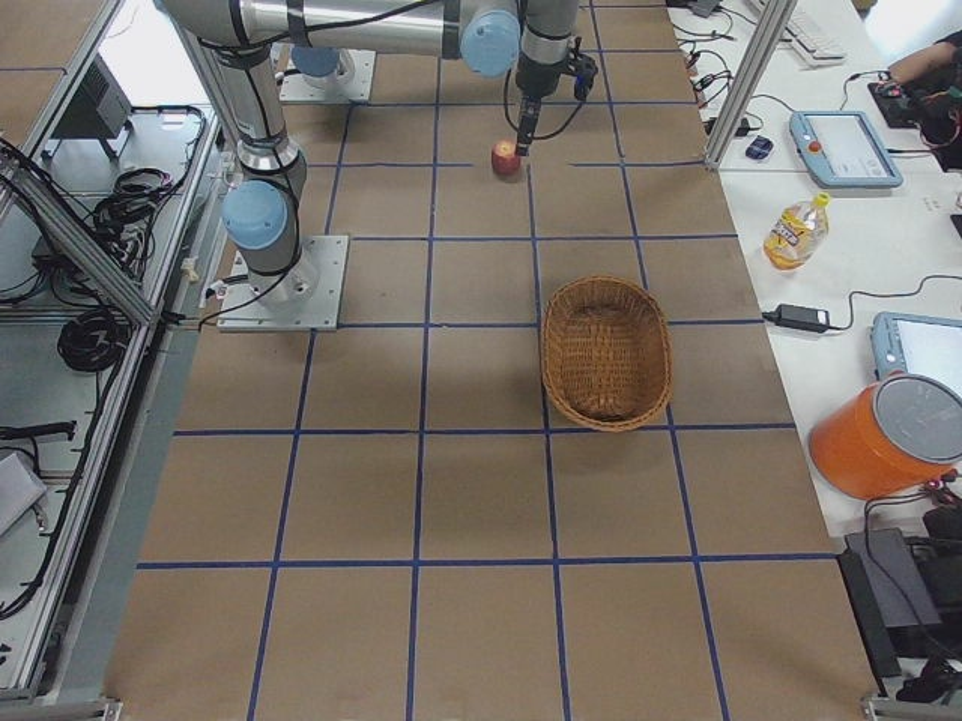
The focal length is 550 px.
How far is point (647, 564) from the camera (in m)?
0.941
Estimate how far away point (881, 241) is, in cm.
138.6
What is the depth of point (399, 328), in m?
1.178
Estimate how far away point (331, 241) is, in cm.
127.8
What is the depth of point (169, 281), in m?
2.106
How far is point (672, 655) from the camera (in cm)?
87.3
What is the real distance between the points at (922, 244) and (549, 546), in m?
1.226
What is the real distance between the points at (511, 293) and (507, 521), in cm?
49.4
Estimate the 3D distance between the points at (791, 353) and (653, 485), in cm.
49.7
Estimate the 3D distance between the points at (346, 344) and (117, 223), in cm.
157.8
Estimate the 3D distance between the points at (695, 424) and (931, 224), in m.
0.933
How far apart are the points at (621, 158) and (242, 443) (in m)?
1.123
